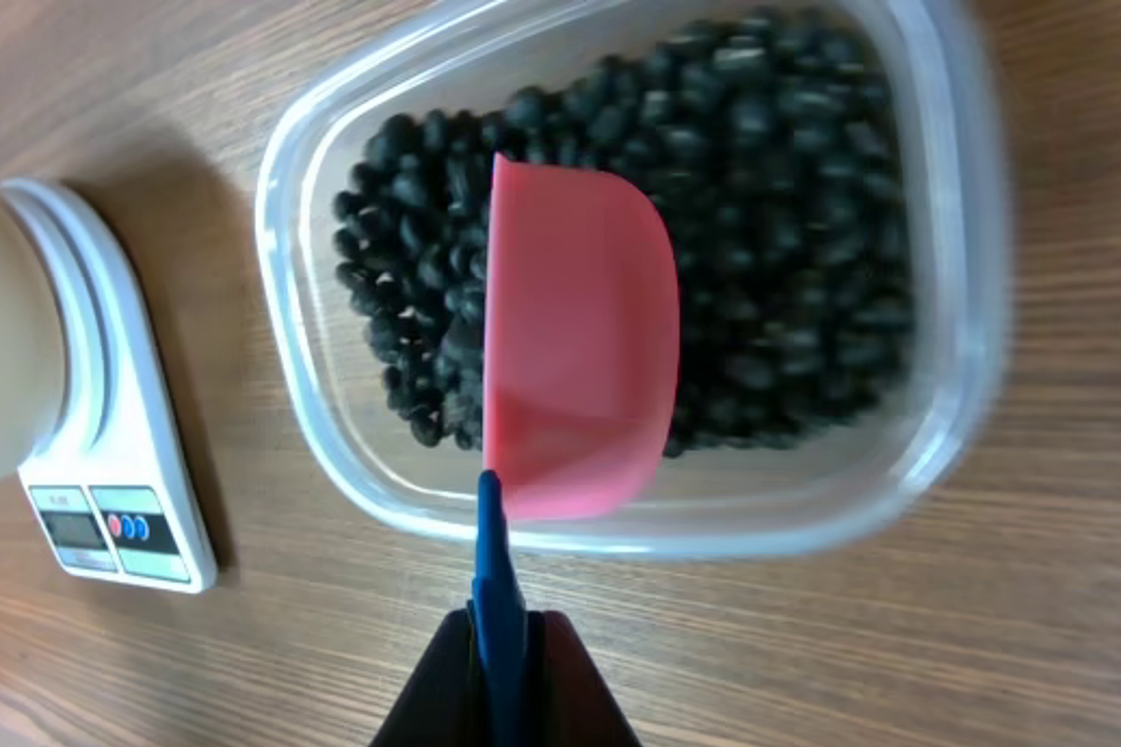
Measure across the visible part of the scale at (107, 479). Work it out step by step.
True size ≈ 21.5 cm
Opposite edges: (24, 181), (135, 584)
Apparent size = √((135 − 24)² + (584 − 181)²) = 418 px
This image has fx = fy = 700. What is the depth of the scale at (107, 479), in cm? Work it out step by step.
Depth = focal length × true size / apparent size = 700 × 21.5 / 418 = 36.0 cm
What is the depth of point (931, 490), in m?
0.18
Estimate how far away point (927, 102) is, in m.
0.11
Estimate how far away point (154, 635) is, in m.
0.42
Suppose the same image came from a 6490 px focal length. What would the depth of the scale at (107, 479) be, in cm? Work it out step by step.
Depth = focal length × true size / apparent size = 6490 × 21.5 / 418 = 333.8 cm
